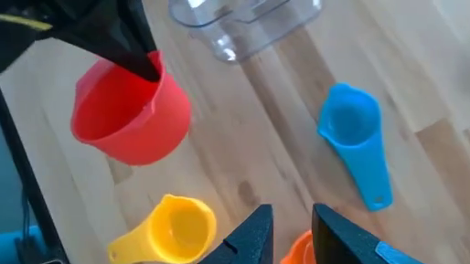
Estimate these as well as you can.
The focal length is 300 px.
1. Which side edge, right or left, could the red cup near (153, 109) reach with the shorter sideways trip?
Left.
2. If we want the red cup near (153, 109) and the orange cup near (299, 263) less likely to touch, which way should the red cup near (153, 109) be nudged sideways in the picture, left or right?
Left.
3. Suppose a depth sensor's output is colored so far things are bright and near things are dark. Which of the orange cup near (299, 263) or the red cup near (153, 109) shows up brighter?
The orange cup.
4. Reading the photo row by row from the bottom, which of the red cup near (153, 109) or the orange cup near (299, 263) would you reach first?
The orange cup.
